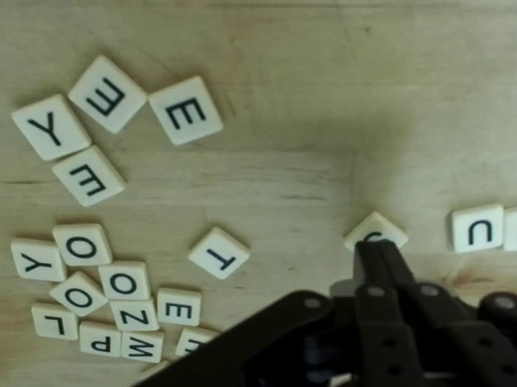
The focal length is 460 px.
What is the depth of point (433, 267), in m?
0.191
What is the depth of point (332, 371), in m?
0.125
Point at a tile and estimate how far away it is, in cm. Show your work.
Pixel: (183, 106)
Edge pixels: (174, 85), (196, 139)
Span in the image = sqrt((196 - 174)^2 + (139 - 85)^2) = 58 px
Real span: about 1.8 cm
Depth = focal length * real span / span in the image = 460 * 1.8 / 58 = 14.3 cm
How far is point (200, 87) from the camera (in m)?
0.144
